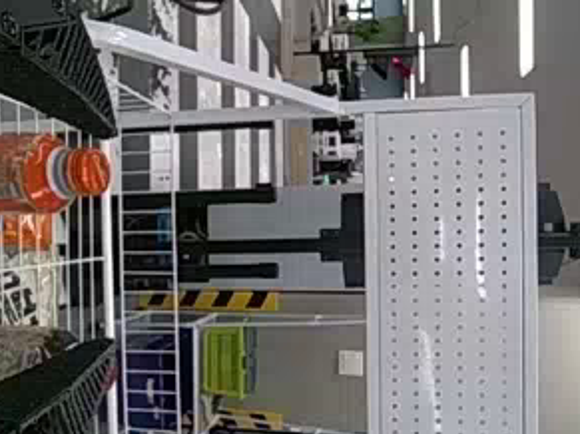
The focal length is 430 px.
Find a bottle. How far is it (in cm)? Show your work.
Pixel: (4, 174)
Endpoints: (18, 136), (20, 211)
Apparent span = √((20 − 18)² + (211 − 136)²) = 75 px
Actual span ≈ 5.7 cm
Depth = focal length × actual span / apparent span = 430 × 5.7 / 75 = 32.7 cm
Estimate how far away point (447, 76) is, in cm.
630.7
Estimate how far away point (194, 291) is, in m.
2.337
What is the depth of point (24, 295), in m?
0.555
